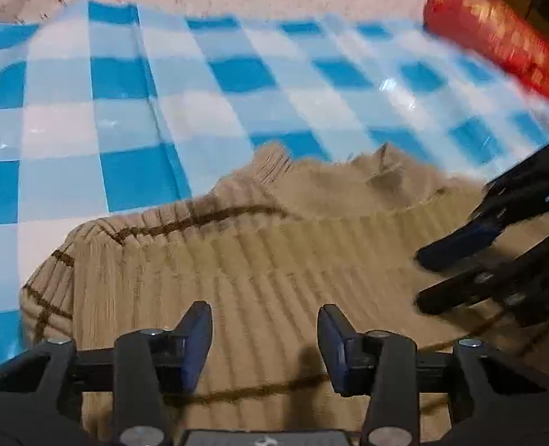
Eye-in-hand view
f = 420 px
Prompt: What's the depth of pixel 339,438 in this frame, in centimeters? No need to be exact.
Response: It's 6 centimetres away.

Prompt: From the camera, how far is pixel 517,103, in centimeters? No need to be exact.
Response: Estimated at 47 centimetres.

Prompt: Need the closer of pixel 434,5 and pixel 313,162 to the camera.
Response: Pixel 313,162.

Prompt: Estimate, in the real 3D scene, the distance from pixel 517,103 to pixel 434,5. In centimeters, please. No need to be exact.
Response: Straight line: 22 centimetres.

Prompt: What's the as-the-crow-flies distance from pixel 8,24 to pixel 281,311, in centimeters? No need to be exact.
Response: About 42 centimetres apart.

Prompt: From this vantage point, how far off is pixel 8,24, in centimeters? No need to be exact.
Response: I'd estimate 35 centimetres.

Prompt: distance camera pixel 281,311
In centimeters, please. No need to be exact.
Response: 20 centimetres from the camera.

